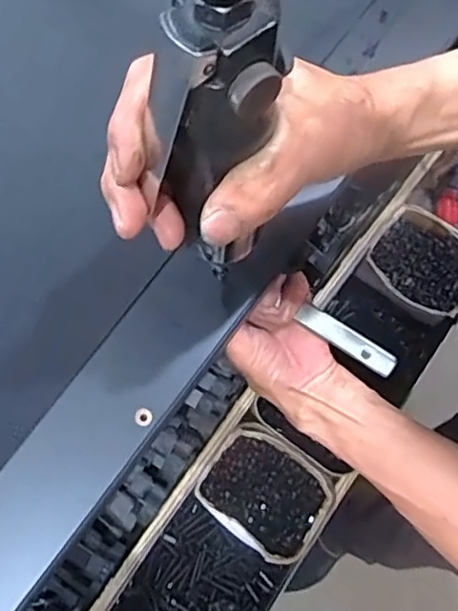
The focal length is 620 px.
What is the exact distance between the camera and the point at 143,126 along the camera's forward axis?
24.4 cm

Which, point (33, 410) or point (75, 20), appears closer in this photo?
point (33, 410)

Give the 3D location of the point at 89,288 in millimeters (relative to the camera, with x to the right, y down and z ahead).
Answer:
(-104, -13, 447)

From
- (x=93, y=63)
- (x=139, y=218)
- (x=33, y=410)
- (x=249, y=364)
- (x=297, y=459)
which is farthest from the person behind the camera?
(x=297, y=459)

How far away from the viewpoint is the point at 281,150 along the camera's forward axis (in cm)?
25.2

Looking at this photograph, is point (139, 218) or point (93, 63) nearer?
point (139, 218)

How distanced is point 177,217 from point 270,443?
420 millimetres

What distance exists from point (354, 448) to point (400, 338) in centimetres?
25.1

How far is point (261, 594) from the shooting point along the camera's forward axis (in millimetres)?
625

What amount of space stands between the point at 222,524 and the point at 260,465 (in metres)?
0.074

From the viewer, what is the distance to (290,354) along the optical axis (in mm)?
497

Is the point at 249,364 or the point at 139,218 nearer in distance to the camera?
the point at 139,218

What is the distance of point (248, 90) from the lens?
0.697ft

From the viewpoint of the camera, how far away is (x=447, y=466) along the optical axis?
46.5 centimetres

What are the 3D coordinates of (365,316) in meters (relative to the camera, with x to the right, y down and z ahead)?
(0.153, 0.011, 0.716)

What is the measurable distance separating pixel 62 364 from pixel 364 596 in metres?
1.060

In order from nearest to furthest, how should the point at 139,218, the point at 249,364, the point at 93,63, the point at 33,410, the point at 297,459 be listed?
the point at 139,218 → the point at 33,410 → the point at 249,364 → the point at 93,63 → the point at 297,459

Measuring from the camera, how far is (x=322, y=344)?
510 mm

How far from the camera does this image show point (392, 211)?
28.41 inches

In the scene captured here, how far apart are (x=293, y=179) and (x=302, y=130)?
0.022 m

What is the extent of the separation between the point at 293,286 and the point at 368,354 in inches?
3.08

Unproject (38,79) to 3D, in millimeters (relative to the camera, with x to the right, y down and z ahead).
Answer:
(-165, -195, 515)

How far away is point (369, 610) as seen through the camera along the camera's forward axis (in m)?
1.245
